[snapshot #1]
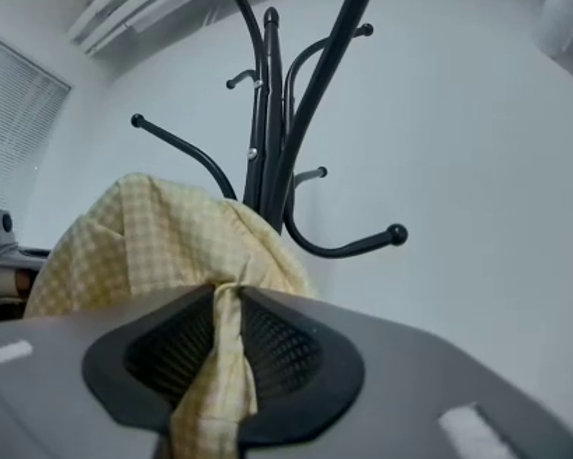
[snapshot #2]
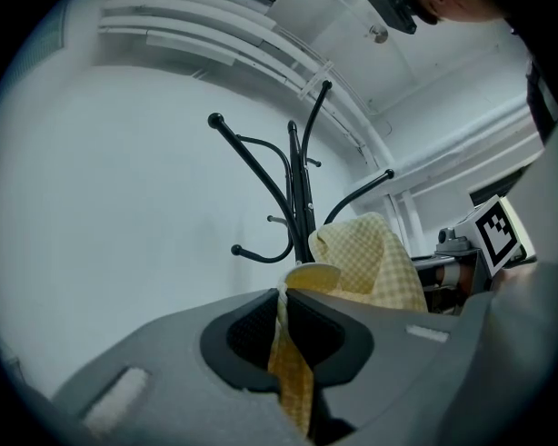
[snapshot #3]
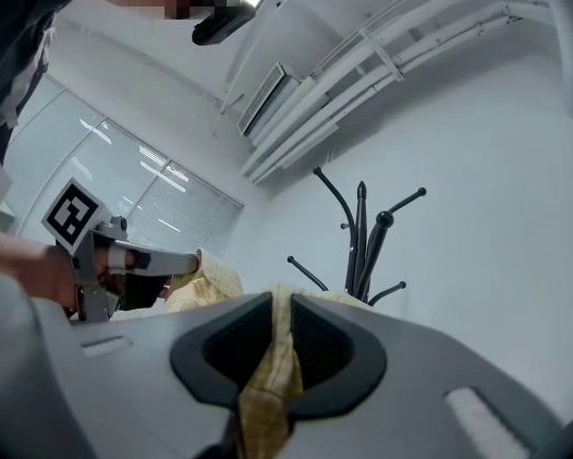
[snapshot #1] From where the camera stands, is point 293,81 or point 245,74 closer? point 293,81
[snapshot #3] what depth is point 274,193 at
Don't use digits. two hundred twenty-five centimetres
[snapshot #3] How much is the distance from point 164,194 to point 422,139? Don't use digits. two hundred twenty-four centimetres
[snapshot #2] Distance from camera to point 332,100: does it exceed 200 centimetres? no
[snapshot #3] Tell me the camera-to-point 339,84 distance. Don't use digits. ninety-seven centimetres
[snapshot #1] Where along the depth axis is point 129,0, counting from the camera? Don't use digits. fifty-five centimetres
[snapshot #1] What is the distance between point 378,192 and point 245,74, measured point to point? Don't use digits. forty-two centimetres
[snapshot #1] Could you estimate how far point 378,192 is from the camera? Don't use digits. fifty-four centimetres
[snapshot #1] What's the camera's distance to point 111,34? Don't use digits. seventy-three centimetres
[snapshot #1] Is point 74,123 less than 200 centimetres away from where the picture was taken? yes
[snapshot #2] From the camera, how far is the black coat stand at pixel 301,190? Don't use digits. twenty-six centimetres
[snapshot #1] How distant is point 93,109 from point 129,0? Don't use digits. eighty-nine centimetres
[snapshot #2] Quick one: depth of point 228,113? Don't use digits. seventy-four centimetres
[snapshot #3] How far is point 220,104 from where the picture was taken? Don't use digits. one hundred ninety-one centimetres
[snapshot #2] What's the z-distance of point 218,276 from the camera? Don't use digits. forty-six centimetres
